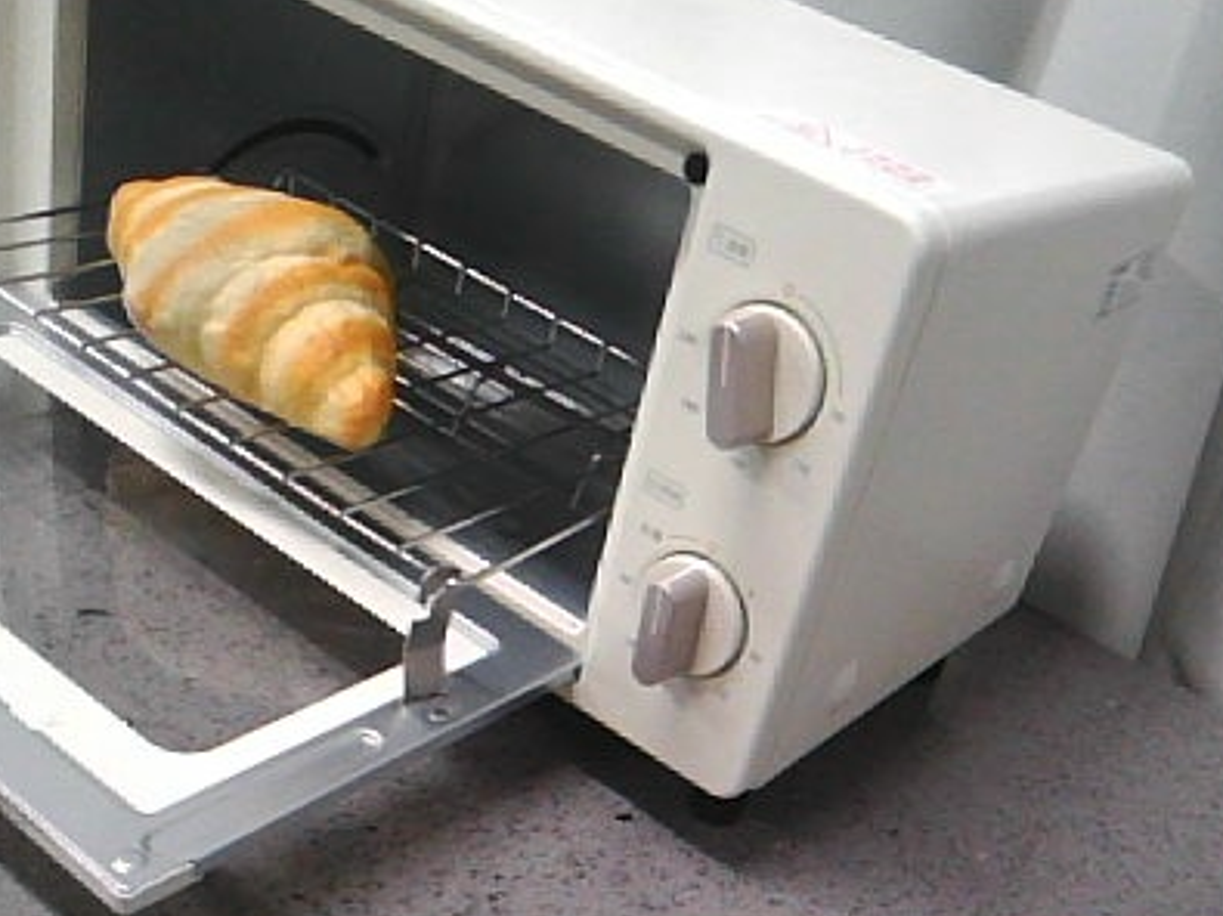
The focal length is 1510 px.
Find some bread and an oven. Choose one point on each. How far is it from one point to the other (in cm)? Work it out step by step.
Bread: at (261, 289), depth ≈ 45.9 cm
Oven: at (769, 292), depth ≈ 38.5 cm
Gap in the image plane ≈ 15.3 cm
Depth gap = 45.9 − 38.5 = 7.4 cm
Straight-line distance = √(gap in the image plane² + depth gap²) = √(15.3² + 7.4²) = 17.0 cm
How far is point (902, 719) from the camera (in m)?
0.567
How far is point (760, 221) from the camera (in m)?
0.381
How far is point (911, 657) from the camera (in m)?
0.514
